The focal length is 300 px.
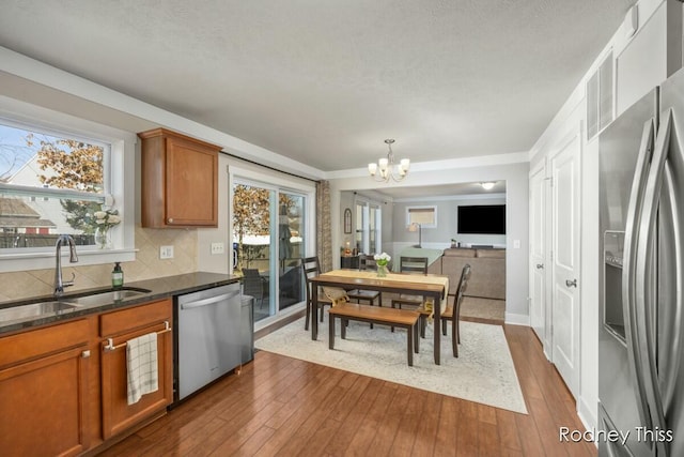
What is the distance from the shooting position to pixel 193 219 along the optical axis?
283 cm

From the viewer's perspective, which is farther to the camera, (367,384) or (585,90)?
(367,384)

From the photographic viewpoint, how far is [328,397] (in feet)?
8.14

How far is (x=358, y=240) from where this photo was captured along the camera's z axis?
24.1ft

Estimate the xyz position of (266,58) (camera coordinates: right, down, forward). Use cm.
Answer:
(-50, -112, 199)

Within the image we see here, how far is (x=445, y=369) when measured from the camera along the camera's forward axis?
2955mm

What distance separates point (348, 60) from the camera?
2018 mm

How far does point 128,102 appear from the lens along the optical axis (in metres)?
2.55

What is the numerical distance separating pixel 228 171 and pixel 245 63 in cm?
183

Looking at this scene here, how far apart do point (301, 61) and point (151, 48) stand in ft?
3.05

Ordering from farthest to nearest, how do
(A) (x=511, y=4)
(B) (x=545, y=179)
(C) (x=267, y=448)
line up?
(B) (x=545, y=179) → (C) (x=267, y=448) → (A) (x=511, y=4)

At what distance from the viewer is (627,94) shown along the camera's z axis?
1607 millimetres

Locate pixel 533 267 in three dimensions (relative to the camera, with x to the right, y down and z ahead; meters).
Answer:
(2.52, 0.51, 3.98)

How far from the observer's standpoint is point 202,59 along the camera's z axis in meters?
2.00

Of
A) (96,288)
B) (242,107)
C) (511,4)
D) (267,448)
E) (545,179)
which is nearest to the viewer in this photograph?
(511,4)

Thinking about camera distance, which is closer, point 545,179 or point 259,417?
point 259,417

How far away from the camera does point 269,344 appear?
3600 millimetres

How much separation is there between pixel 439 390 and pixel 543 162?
271 centimetres

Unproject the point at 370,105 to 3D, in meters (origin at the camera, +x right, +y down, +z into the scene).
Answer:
(0.25, -1.11, 2.72)

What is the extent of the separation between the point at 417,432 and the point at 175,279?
2.33 m

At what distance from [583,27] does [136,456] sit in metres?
3.63

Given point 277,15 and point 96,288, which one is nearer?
point 277,15

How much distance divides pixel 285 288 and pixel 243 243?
1.20 m
